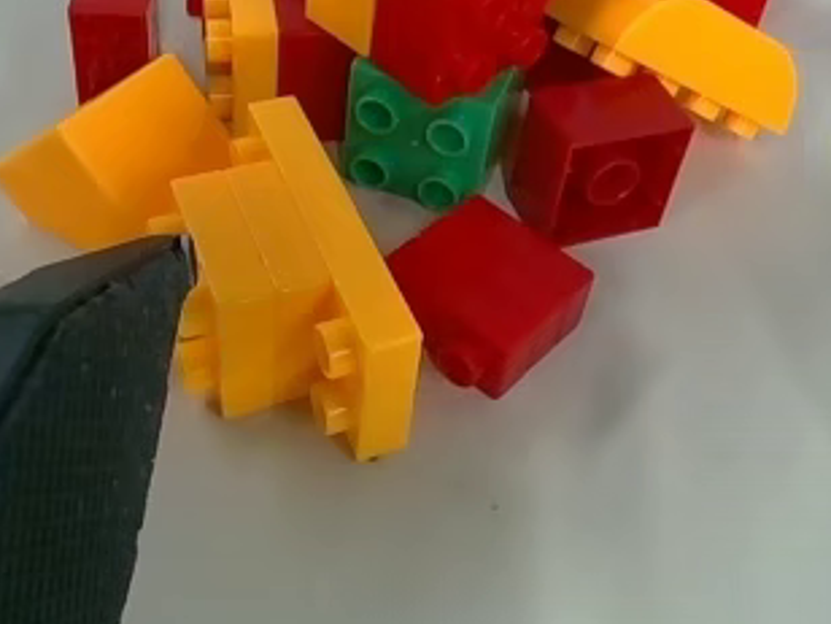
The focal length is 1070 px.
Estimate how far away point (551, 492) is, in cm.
18.4
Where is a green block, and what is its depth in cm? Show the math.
Position in the image: (430, 131)
Edges: (345, 130), (498, 144)
Span in the image = √((498 - 345)² + (144 - 130)²) = 154 px
Actual span ≈ 3.2 cm
Distance = focal length · actual span / span in the image = 1070 · 3.2 / 154 = 22.2 cm
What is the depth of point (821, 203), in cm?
25.4
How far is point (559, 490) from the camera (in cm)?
18.5
